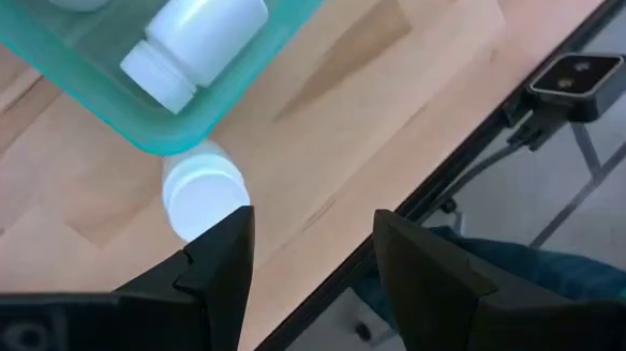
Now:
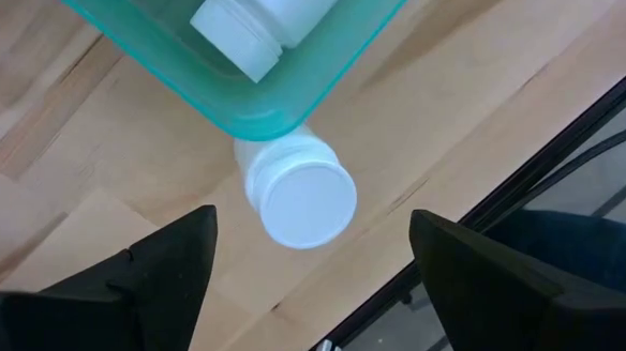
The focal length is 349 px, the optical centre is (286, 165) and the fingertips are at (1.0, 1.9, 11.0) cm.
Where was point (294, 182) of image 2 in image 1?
[195, 187]
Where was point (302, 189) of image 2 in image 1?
[203, 195]
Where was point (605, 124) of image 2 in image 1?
[483, 149]
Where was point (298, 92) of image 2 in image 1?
[204, 120]
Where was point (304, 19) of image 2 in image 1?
[213, 65]
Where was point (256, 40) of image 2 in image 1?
[172, 81]
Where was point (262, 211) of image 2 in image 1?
[170, 213]
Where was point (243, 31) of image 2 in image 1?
[161, 74]
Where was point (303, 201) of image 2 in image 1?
[205, 205]
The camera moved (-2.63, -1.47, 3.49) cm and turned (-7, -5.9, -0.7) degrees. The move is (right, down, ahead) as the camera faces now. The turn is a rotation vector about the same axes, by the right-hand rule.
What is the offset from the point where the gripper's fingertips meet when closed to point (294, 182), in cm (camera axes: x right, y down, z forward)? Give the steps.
Match in image 1: (195, 187)
Lens distortion: small
With the camera's turn undone = (195, 187) rotated by (7, 5.9, 0.7) degrees = (233, 143)
Parallax in x = 233 − 294 = -61 px
Pixels from centre = 233 − 286 = -53 px
Depth = (focal length × move right − pixels from centre × move ahead) ÷ parallax = (349 × (-2.63) − (-53) × 3.49) ÷ (-61) = (-917.87 − (-184.97)) ÷ (-61) = -732.9 ÷ (-61) = 12.0 cm
Right of the camera = (x − centre x) × depth ÷ focal length = (294 − 286) × 12.0 ÷ 349 = 0.3 cm
Down from the camera = (y − centre y) × depth ÷ focal length = (182 − 165) × 12.0 ÷ 349 = 0.6 cm
From the fingertips = (right, down, depth) − fingertips = (0.3, 0.6, 12.0) − (1.0, 1.9, 11.0) = (-0.7, -1.3, 1.0) cm
Would the fingertips close on that exact spot? maybe
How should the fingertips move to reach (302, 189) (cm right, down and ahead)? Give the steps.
Match in image 1: (203, 195)
Lens distortion: small
With the camera's turn undone = (203, 195) rotated by (7, 5.9, 0.7) degrees = (240, 151)
Parallax in x = 240 − 302 = -62 px
Pixels from centre = 240 − 286 = -46 px
Depth = (focal length × move right − pixels from centre × move ahead) ÷ parallax = (349 × (-2.63) − (-46) × 3.49) ÷ (-62) = (-917.87 − (-160.54)) ÷ (-62) = -757.33 ÷ (-62) = 12.2 cm
Right of the camera = (x − centre x) × depth ÷ focal length = (302 − 286) × 12.2 ÷ 349 = 0.6 cm
Down from the camera = (y − centre y) × depth ÷ focal length = (189 − 165) × 12.2 ÷ 349 = 0.8 cm
From the fingertips = (right, down, depth) − fingertips = (0.6, 0.8, 12.2) − (1.0, 1.9, 11.0) = (-0.4, -1.1, 1.2) cm
Would the fingertips close on that exact spot? no
